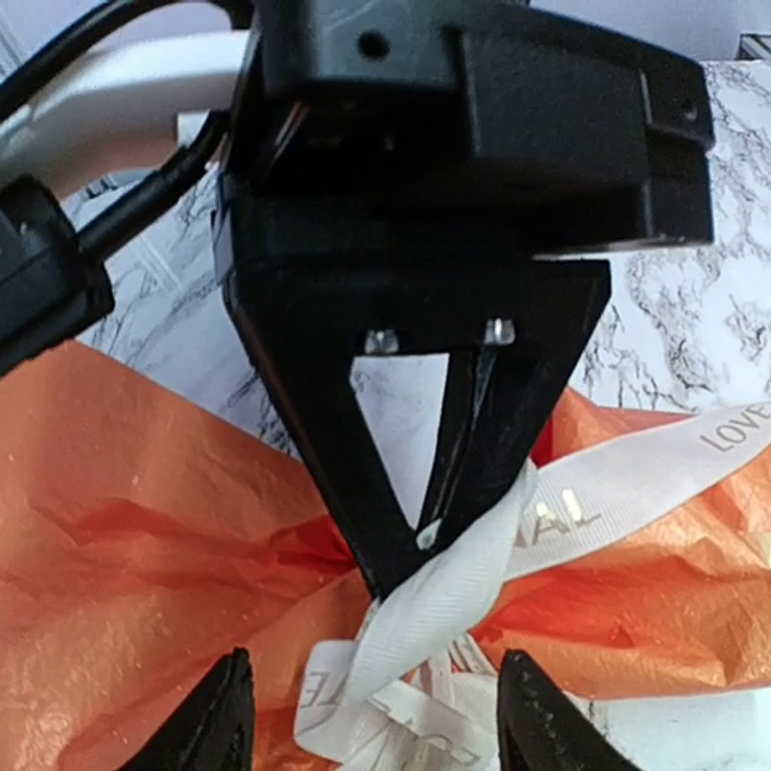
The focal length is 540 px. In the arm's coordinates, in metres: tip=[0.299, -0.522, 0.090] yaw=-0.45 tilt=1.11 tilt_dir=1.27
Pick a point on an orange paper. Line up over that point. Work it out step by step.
Orange paper: at (103, 538)
Going straight down, the gripper lands at: (376, 679)
Error right in the picture ≈ -0.123 m
Error up in the picture ≈ 0.058 m
Picture right, in the arm's axes = (cos(yaw), sin(yaw)) = (cos(-0.45), sin(-0.45)) = (0.900, -0.435)
Picture up, in the arm's axes = (-sin(yaw), cos(yaw)) = (0.435, 0.900)
Move = error right × picture right + error up × picture up = -0.123 × (0.900, -0.435) + 0.058 × (0.435, 0.900) = (-0.085, 0.106) m
Target = tip + move = (0.299, -0.522) + (-0.085, 0.106) = (0.214, -0.416) m
Distance to move = √((-0.085)² + 0.106²) = 0.136 m
Lined up before moving (within 0.02 m)? 0.136 ≥ 0.02, so no
